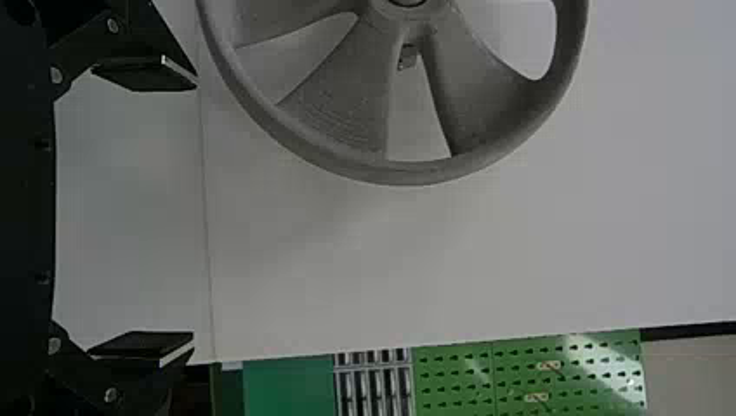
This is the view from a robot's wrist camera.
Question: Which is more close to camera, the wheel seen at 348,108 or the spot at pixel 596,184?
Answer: wheel seen at 348,108

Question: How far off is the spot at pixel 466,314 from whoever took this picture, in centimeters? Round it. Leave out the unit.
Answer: 36

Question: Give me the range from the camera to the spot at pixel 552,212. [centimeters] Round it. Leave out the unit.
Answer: 36

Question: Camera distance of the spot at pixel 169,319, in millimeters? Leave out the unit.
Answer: 359

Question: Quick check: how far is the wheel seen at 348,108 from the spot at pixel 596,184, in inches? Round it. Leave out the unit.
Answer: 10

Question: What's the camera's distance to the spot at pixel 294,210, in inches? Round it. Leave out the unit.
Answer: 14

